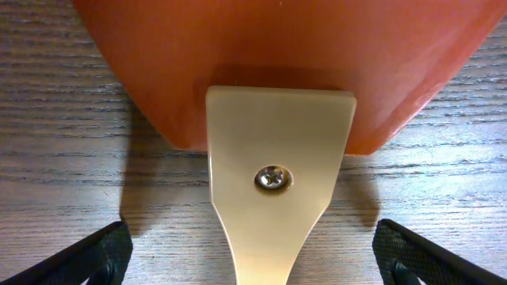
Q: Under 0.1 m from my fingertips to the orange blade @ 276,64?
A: yes
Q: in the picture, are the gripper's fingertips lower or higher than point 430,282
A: higher
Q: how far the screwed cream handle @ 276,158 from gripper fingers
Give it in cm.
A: 4 cm
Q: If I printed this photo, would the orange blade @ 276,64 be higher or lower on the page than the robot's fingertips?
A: higher
